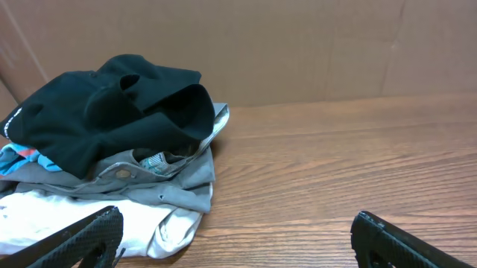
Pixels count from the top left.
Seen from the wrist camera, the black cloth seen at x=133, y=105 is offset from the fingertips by 4.9 inches left.
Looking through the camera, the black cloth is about 11.1 inches away.
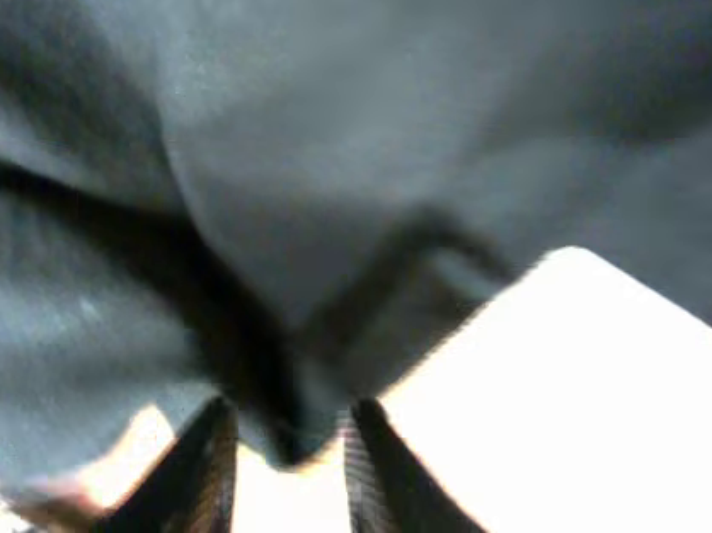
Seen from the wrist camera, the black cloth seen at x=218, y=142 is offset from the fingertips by 0.8 inches left.
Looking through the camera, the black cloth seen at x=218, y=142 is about 6.0 inches away.
